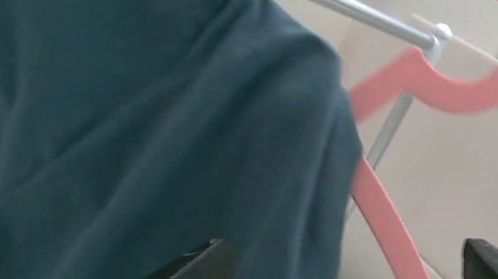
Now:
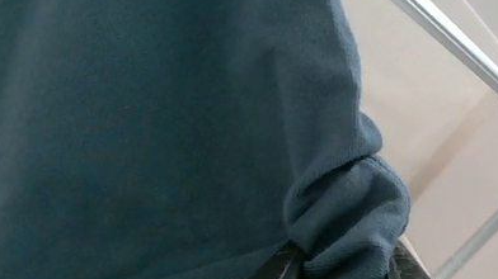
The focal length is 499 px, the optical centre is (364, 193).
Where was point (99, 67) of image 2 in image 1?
out of view
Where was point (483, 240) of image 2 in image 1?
[380, 151]
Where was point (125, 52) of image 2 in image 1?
out of view
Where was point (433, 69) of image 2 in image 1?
out of view
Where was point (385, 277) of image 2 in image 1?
on the gripper
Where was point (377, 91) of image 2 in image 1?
hidden
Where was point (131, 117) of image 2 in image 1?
out of view
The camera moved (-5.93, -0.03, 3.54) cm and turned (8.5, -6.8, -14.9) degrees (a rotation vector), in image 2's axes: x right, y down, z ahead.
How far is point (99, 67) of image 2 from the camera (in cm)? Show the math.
In image 1: out of view, so can't triangulate
Depth: about 15.9 cm
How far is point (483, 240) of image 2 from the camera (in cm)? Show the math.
In image 1: (380, 151)
Lens distortion: small
Without the rotation = (380, 151) rotated by (-8.5, 6.8, 14.9) degrees = (440, 238)
Shift in x = 440 - 483 = -43 px
Pixels from centre = 440 - 364 = 76 px
Depth = (focal length * move right - pixels from centre * move ahead) / shift = (499 * (-5.93) - 76 * 3.54) / (-43) = (-2959.07 - 269.04) / (-43) = -3228.11 / (-43) = 75.1 cm
